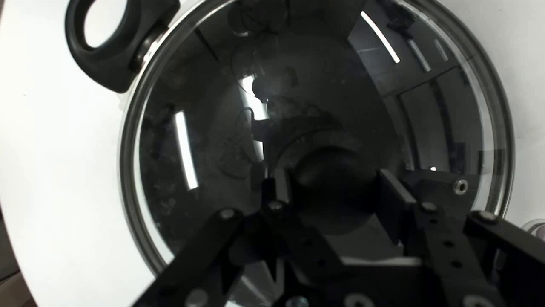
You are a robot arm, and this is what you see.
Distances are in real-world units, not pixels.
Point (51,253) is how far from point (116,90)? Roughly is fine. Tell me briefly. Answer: Estimated: 24 centimetres.
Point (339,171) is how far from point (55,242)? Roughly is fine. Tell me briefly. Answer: Estimated: 36 centimetres.
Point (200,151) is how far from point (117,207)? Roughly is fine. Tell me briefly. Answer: Estimated: 20 centimetres.
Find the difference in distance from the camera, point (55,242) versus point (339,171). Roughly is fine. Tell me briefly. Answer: 20 centimetres behind.
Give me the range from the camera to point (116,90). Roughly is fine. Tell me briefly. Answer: About 24 centimetres.
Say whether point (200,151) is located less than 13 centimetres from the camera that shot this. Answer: No
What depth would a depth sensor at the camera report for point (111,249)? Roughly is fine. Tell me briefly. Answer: It's about 36 centimetres away.
